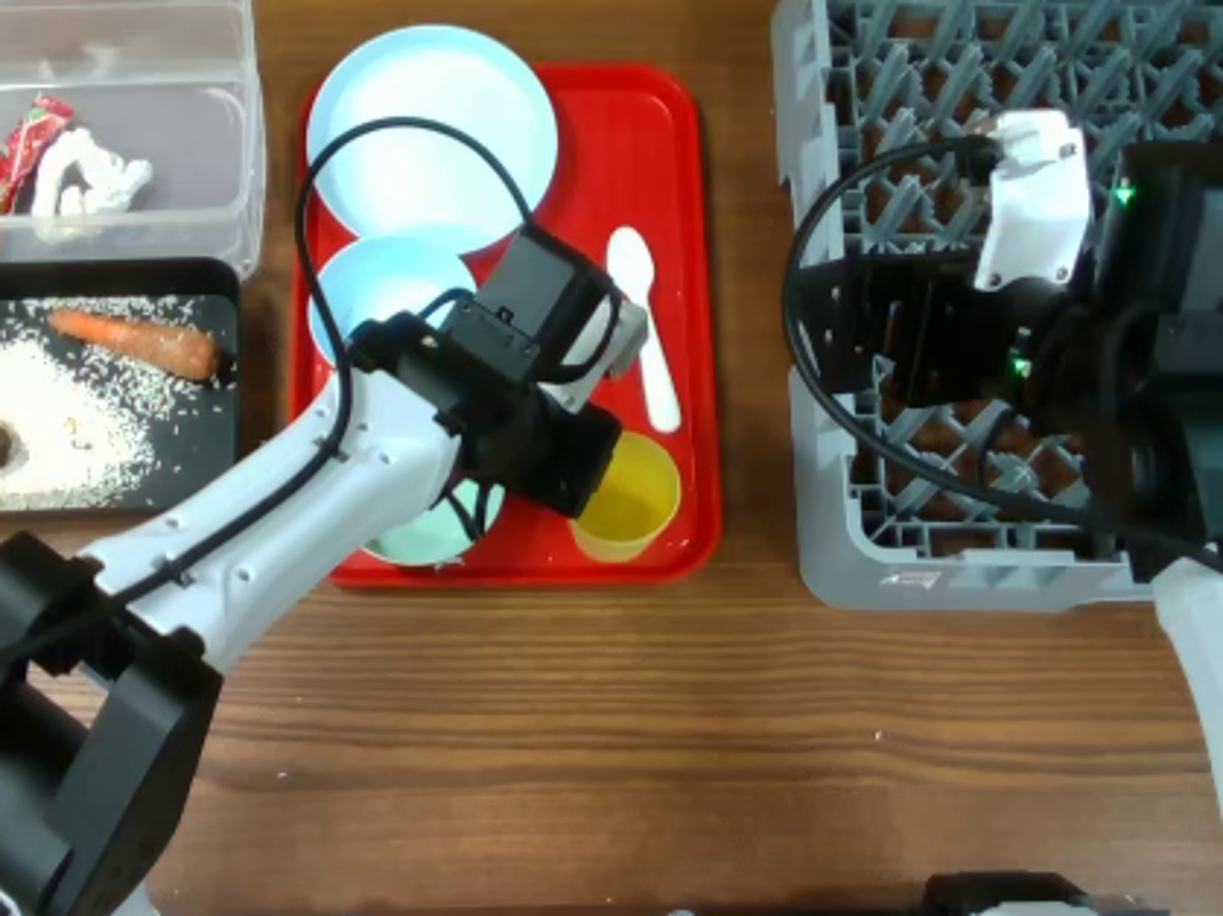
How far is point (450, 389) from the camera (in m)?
0.59
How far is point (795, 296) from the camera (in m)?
0.68
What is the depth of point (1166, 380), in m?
0.51
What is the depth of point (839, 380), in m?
0.63
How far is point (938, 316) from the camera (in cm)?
59.9
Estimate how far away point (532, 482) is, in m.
0.77
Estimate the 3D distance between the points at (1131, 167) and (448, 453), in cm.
29.0
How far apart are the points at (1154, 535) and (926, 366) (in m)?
0.15
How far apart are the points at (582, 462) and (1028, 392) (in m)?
0.25
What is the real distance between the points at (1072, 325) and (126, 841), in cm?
42.9
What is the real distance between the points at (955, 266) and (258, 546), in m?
0.34
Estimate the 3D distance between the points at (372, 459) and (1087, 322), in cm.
30.7
